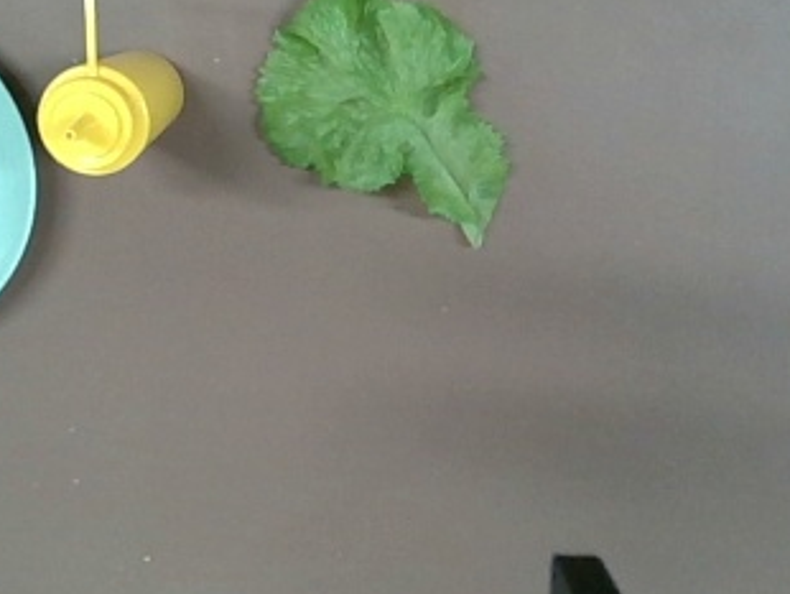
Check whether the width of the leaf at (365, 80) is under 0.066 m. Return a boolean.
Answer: False
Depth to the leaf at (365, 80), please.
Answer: Approx. 534 mm.
